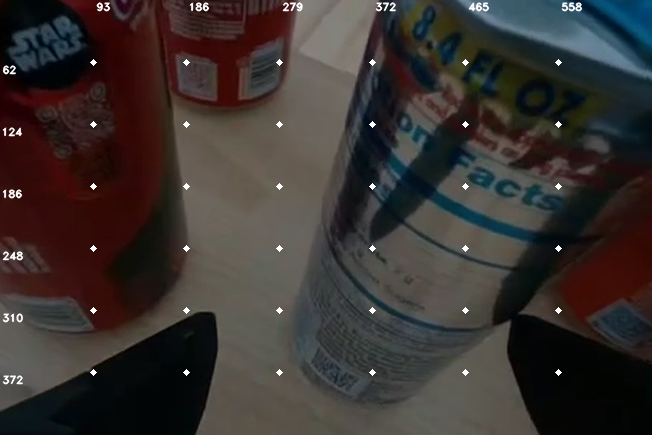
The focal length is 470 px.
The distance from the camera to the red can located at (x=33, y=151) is 0.083 meters.
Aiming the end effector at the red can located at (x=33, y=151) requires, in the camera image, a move up.
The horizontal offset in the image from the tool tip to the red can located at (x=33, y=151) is 0.062 meters left.
